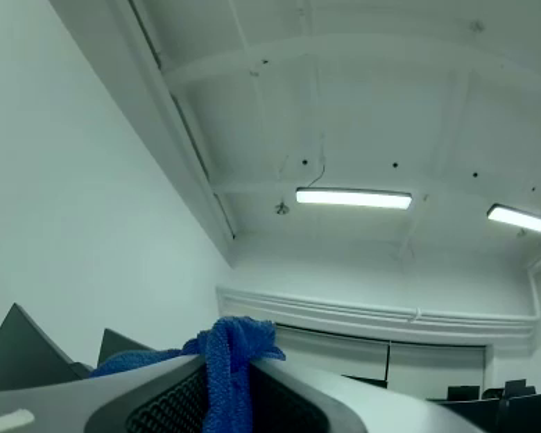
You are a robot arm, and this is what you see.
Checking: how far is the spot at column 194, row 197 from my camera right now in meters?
About 2.79 m
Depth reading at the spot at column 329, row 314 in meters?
About 2.62 m
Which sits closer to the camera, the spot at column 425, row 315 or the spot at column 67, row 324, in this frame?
The spot at column 67, row 324
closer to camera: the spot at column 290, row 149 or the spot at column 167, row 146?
The spot at column 167, row 146
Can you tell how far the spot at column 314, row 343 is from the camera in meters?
About 2.73 m
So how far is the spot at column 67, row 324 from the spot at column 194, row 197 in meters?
About 2.18 m
